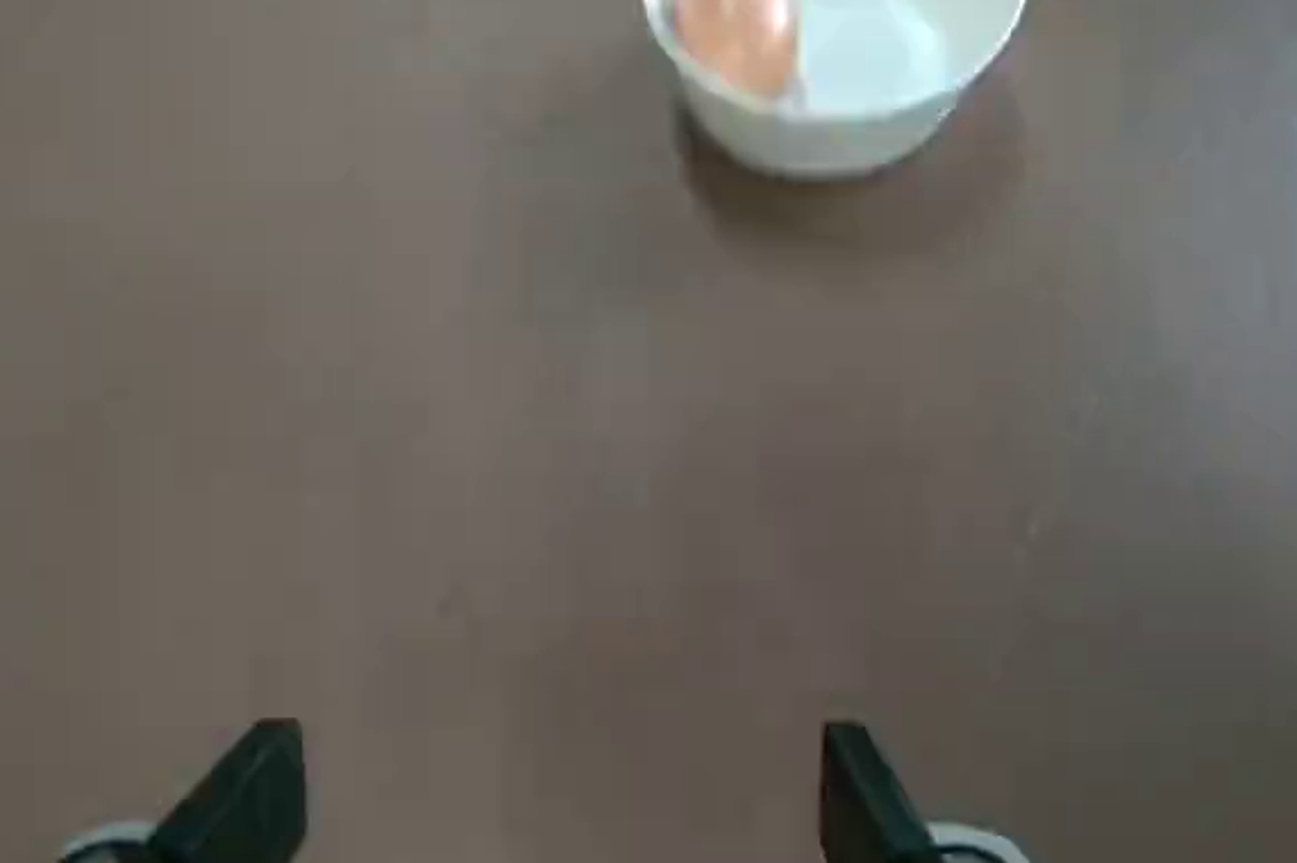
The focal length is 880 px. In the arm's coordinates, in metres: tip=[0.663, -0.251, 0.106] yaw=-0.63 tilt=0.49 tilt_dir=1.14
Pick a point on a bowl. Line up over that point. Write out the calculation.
Bowl: pixel (864, 53)
Where the gripper would land: (630, 748)
Error right in the picture ~ 0.087 m
Error up in the picture ~ 0.243 m
Picture right, in the arm's axes = (cos(yaw), sin(yaw)) = (cos(-0.63), sin(-0.63)) = (0.808, -0.589)
Picture up, in the arm's axes = (-sin(yaw), cos(yaw)) = (0.589, 0.808)
Move = error right * picture right + error up * picture up = 0.087 * (0.808, -0.589) + 0.243 * (0.589, 0.808) = (0.213, 0.145) m
New position = tip + move = (0.663, -0.251) + (0.213, 0.145) = (0.876, -0.106) m
Length of the move = sqrt(0.213**2 + 0.145**2) = 0.258 m
Lined up before moving (within 0.02 m)? 0.258 >= 0.02, so no
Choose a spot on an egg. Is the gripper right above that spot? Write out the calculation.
Egg: pixel (737, 23)
Where the gripper would land: (630, 748)
Error right in the picture ~ 0.040 m
Error up in the picture ~ 0.233 m
Picture right, in the arm's axes = (cos(yaw), sin(yaw)) = (cos(-0.63), sin(-0.63)) = (0.808, -0.589)
Picture up, in the arm's axes = (-sin(yaw), cos(yaw)) = (0.589, 0.808)
Move = error right * picture right + error up * picture up = 0.040 * (0.808, -0.589) + 0.233 * (0.589, 0.808) = (0.170, 0.165) m
New position = tip + move = (0.663, -0.251) + (0.170, 0.165) = (0.833, -0.086) m
Length of the move = sqrt(0.170**2 + 0.165**2) = 0.237 m
Lined up (within 0.02 m)? 0.237 >= 0.02, so no
